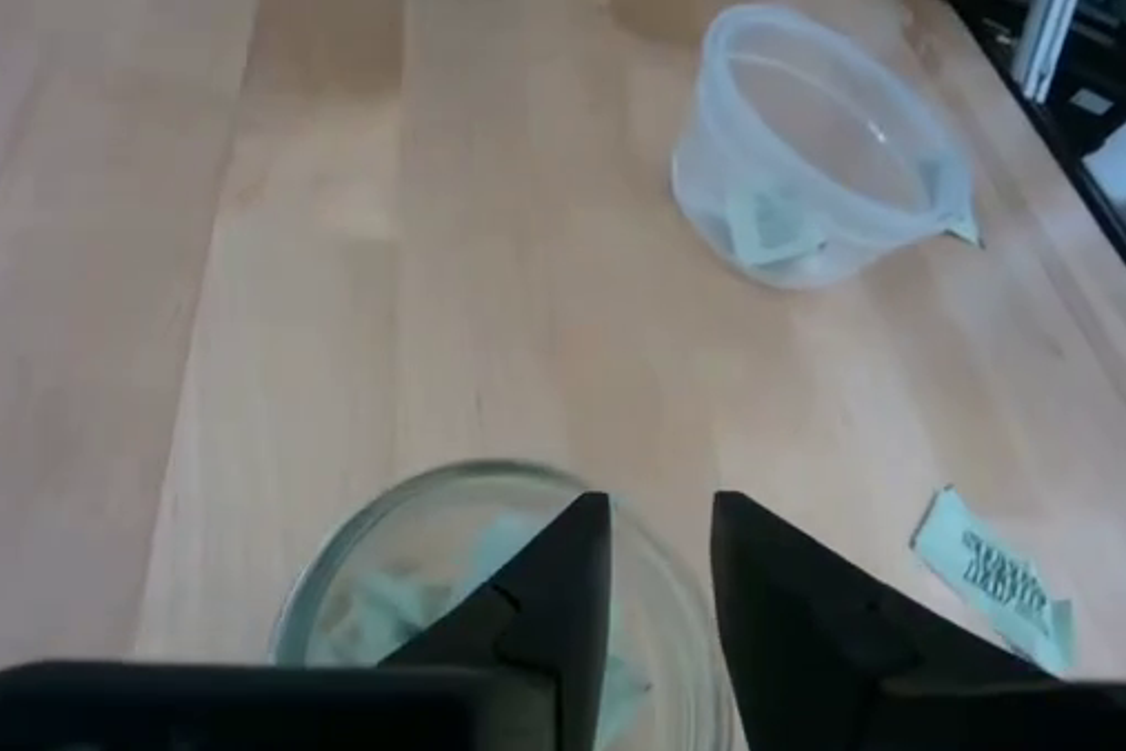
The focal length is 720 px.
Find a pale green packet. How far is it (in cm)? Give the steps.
Pixel: (993, 576)
Endpoints: (928, 514), (1073, 654)
Span in pixels = sqrt((1073 - 928)^2 + (654 - 514)^2) = 202 px
Real span ≈ 6.4 cm
Depth = focal length * real span / span in pixels = 720 * 6.4 / 202 = 22.8 cm
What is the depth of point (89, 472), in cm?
14.2
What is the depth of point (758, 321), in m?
0.253
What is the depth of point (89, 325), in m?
0.158
